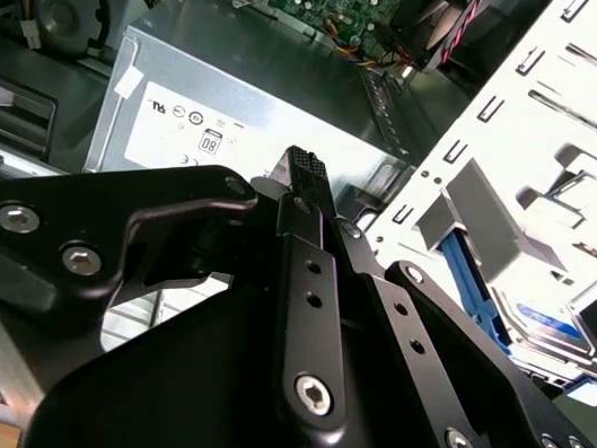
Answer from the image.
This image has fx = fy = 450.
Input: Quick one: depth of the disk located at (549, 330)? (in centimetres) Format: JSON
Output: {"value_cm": 32.4}
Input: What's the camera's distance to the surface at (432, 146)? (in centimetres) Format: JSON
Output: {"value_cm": 19.4}
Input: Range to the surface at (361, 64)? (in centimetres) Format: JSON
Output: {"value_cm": 31.7}
